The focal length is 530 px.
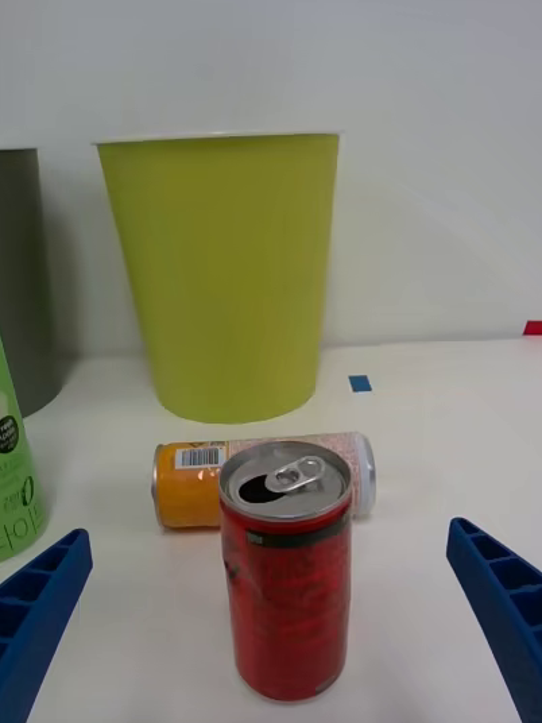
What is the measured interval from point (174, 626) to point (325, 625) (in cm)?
9.6

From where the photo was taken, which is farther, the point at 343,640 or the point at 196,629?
the point at 196,629

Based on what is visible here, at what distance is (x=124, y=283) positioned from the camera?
0.58m

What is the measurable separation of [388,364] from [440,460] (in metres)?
0.18

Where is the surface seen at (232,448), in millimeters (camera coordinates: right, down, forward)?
(-23, 53, 320)

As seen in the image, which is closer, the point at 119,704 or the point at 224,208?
the point at 119,704

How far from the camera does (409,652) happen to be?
0.24m

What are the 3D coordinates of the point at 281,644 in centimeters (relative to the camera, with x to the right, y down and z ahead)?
(0.4, 11.2, 20.4)

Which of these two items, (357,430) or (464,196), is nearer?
(357,430)

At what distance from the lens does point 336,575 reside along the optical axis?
19.9 centimetres

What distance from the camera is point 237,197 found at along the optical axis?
0.37 meters

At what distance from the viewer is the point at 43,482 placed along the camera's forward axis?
38.5cm

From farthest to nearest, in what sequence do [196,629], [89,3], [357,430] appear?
[89,3] → [357,430] → [196,629]

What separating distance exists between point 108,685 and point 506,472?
29.0cm

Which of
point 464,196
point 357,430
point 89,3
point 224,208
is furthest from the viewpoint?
point 464,196

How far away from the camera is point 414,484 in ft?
1.20

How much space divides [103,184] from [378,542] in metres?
0.43

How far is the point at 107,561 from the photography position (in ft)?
1.01

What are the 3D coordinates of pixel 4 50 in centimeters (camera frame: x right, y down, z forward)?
(-24.0, -28.0, 48.6)

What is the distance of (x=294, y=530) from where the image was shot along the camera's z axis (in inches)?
7.20

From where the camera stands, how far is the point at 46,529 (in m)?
0.34

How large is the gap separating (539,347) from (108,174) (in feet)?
1.58

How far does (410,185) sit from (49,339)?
1.284 ft
